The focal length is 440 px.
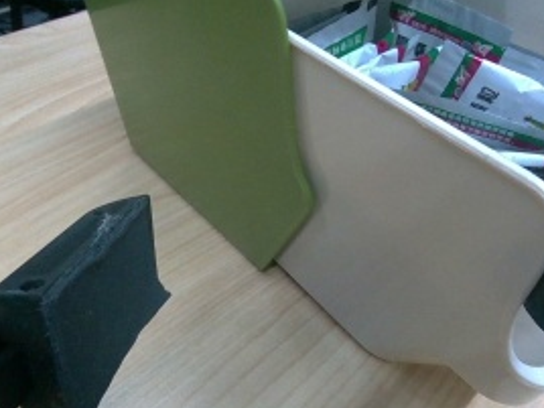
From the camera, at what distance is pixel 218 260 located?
0.206m

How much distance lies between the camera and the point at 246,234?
189mm

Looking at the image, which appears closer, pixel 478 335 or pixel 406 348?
pixel 478 335

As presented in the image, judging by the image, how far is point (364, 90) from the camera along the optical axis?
8.8cm

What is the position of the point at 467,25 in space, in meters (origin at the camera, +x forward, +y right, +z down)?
(0.178, 0.081, -0.074)

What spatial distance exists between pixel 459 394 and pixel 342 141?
4.59 inches

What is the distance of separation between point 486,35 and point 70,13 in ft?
3.059

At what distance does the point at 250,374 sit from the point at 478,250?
0.112m

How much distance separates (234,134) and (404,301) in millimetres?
78

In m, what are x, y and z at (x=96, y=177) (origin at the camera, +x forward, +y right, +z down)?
(0.248, -0.096, -0.014)

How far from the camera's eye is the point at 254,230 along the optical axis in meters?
0.180

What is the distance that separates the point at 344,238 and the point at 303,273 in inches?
1.90

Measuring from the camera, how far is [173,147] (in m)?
0.203

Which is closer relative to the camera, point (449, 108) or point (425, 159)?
point (425, 159)

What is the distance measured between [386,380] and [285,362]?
0.039 m

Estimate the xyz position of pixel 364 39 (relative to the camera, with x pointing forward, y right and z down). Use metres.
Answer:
(0.193, 0.041, -0.073)

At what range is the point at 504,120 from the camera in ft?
0.499

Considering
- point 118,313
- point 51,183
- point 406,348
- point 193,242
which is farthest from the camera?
point 51,183

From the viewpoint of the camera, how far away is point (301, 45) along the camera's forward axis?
0.109m

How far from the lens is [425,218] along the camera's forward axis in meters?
0.093

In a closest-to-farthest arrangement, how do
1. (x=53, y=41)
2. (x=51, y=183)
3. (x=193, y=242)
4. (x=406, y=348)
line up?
(x=406, y=348), (x=193, y=242), (x=51, y=183), (x=53, y=41)

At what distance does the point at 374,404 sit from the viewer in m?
0.159
